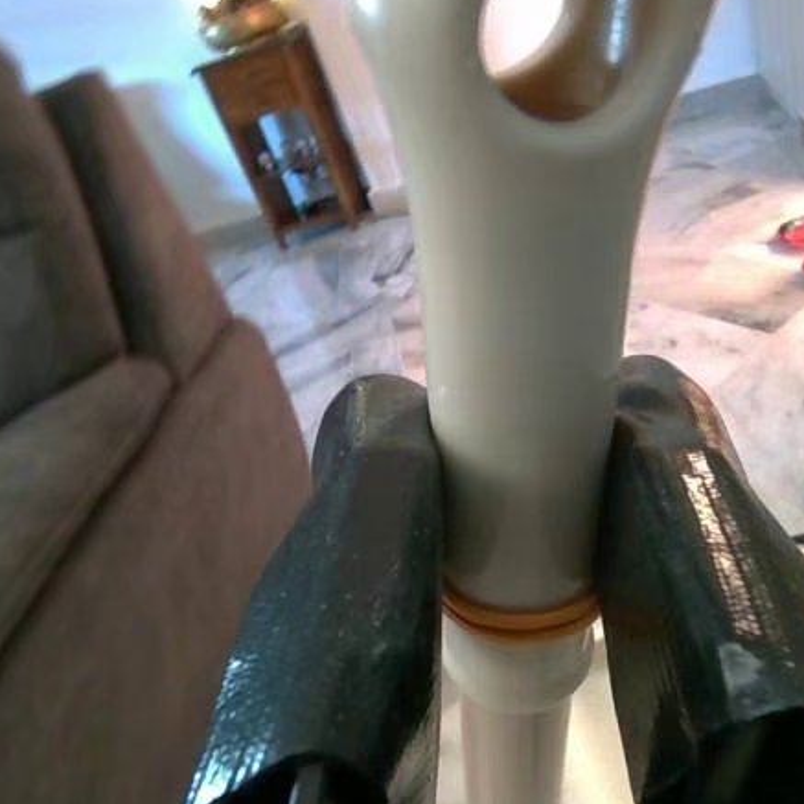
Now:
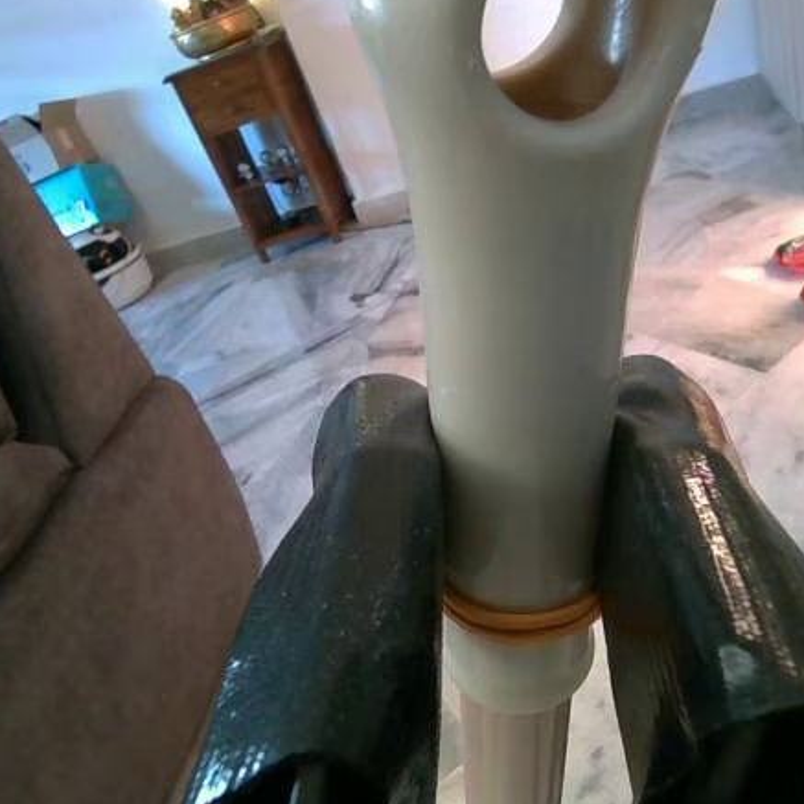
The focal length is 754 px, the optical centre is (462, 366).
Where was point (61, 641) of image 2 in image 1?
[172, 530]
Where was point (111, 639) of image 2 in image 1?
[210, 534]
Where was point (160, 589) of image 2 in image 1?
[246, 499]
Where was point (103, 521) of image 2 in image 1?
[203, 431]
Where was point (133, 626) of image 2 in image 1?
[226, 526]
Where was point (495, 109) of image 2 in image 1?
on the gripper
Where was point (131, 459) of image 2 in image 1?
[222, 381]
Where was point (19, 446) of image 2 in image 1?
[132, 361]
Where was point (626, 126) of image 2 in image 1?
on the gripper
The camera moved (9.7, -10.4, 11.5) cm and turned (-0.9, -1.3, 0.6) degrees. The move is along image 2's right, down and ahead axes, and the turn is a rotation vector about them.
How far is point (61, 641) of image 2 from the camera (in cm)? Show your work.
Match in image 1: (172, 530)
Lens distortion: small
Corrected for the turn = (172, 530) rotated by (0.9, 1.3, -0.6) degrees = (194, 519)
Shift in x = 194 - 61 = 133 px
Pixels from centre = 194 - 462 = -268 px
Depth = (focal length · move right - pixels from centre · move ahead) / shift = (754 · 9.7 - (-268) · 11.5) / 133 = (7313.8 - (-3082)) / 133 = 10395.8 / 133 = 78.2 cm
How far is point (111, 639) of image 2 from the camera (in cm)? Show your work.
Match in image 1: (210, 534)
Lens distortion: small
Corrected for the turn = (210, 534) rotated by (0.9, 1.3, -0.6) degrees = (231, 523)
Shift in x = 231 - 111 = 120 px
Pixels from centre = 231 - 462 = -231 px
Depth = (focal length · move right - pixels from centre · move ahead) / shift = (754 · 9.7 - (-231) · 11.5) / 120 = (7313.8 - (-2656.5)) / 120 = 9970.3 / 120 = 83.1 cm
